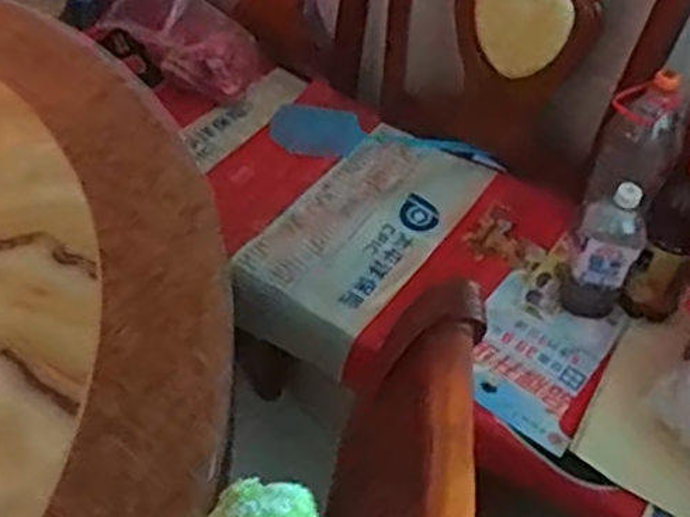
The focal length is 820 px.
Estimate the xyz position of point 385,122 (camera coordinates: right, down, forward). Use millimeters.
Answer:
(75, -249, 1508)

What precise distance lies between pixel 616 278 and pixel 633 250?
0.045 metres

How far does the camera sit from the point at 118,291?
0.834 m

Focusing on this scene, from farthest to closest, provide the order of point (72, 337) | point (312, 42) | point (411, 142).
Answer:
point (312, 42), point (411, 142), point (72, 337)

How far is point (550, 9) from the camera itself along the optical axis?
1225 mm

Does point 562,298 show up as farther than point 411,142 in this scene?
No

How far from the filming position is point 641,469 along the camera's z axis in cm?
105.3

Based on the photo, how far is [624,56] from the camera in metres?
1.184

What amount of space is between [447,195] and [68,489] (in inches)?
32.87

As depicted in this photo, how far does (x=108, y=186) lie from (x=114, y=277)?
0.369 ft

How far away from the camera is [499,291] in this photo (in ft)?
4.056

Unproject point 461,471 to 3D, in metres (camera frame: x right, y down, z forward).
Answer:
(0.062, 0.114, 0.440)

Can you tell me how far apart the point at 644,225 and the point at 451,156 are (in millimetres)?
388

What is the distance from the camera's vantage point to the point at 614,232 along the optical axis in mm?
1142

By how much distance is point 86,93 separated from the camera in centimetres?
100.5

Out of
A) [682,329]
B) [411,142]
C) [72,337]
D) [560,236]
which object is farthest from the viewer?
[411,142]

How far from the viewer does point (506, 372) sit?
1144 millimetres

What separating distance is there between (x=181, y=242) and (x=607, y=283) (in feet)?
1.971

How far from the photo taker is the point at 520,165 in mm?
1397

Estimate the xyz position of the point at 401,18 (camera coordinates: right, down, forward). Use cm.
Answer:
(9.6, -40.9, 139.9)

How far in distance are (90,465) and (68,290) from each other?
7.48 inches

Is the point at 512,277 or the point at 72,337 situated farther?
the point at 512,277

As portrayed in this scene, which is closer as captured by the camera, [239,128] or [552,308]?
[552,308]
